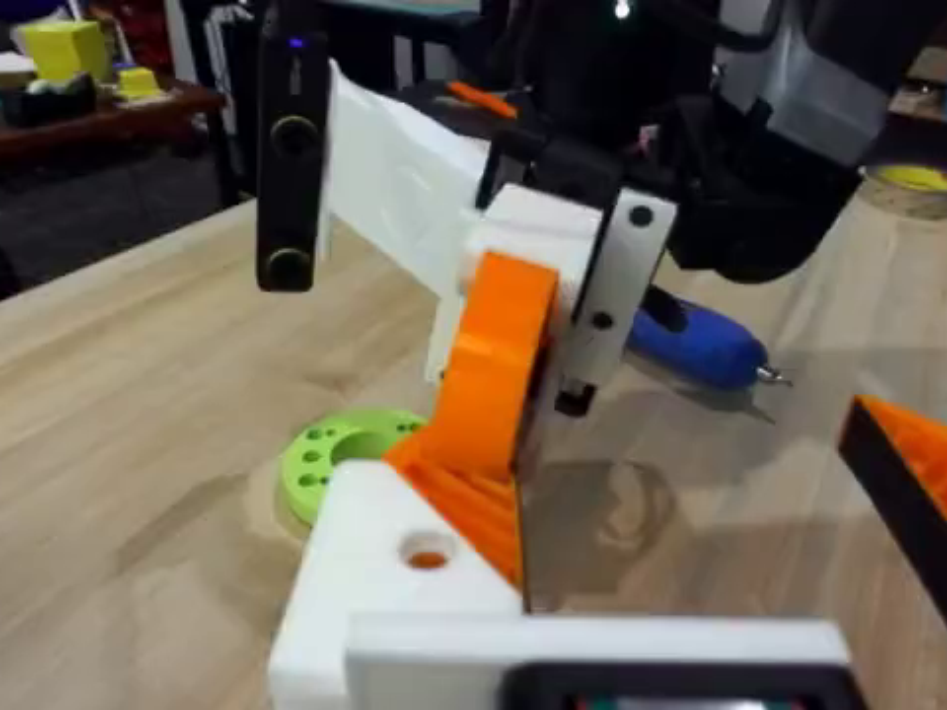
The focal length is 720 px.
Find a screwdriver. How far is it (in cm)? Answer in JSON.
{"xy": [709, 352], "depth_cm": 46.4}
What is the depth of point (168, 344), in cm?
51.9
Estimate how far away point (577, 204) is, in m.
0.210
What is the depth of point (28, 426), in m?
0.437
